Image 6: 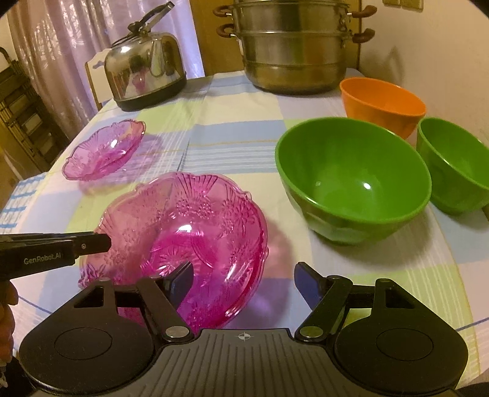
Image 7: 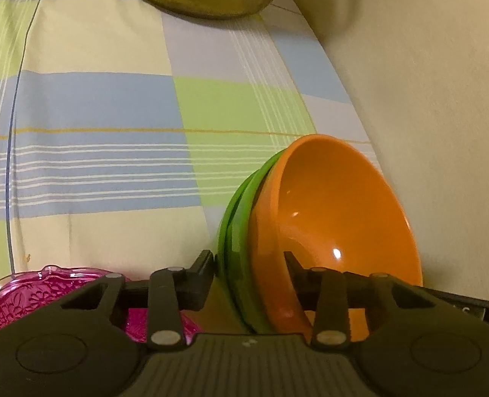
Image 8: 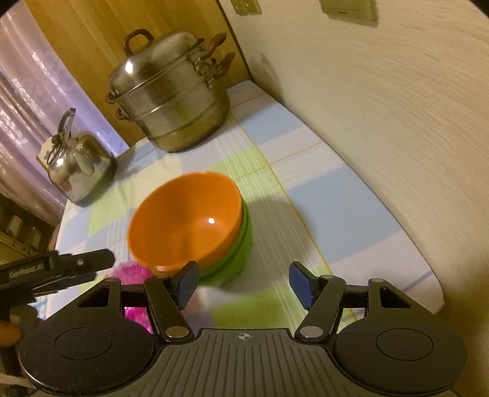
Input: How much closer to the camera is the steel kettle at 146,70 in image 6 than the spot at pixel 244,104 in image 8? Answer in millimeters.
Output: 150 mm
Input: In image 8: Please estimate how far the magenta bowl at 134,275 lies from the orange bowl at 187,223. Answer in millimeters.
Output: ~140 mm
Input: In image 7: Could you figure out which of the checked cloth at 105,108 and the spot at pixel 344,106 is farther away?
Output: The spot at pixel 344,106
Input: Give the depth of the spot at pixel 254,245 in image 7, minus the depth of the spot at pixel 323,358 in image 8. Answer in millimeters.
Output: 79 mm
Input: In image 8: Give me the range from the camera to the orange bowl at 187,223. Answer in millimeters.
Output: ~336 mm
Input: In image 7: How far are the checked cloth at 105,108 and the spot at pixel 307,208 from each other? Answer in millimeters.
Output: ~204 mm
